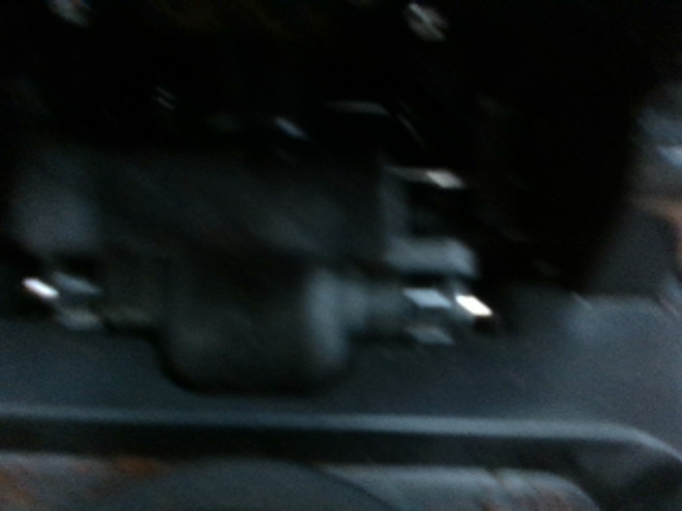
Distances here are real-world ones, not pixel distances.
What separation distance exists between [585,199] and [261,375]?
0.05 m

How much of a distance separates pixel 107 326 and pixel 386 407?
3.6 cm

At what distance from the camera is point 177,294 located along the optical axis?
77 millimetres

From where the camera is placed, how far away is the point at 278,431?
0.250 ft

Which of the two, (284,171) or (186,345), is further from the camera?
(186,345)

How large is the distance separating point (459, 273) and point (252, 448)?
0.03 m

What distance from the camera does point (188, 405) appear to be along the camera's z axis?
0.08 meters

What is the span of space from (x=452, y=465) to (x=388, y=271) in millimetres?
25

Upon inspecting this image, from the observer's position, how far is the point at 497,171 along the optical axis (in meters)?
0.09

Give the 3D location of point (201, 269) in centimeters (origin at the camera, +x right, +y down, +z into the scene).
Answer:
(-1.7, 0.2, 7.6)

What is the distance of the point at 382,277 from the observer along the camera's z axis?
8.1 cm

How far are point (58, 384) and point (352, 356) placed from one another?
1.36 inches

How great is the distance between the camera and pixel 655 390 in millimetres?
79

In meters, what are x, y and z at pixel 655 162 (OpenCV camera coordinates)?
(0.034, -0.010, 0.074)

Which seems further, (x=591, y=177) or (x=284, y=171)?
(x=591, y=177)

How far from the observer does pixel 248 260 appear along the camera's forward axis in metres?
0.07

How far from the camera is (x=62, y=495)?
7.8 cm

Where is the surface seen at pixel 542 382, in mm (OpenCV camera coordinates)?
(23, 15, 79)

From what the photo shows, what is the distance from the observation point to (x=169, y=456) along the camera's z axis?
79 millimetres

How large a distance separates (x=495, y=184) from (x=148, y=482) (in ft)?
0.20

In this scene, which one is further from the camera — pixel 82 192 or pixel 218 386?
pixel 218 386
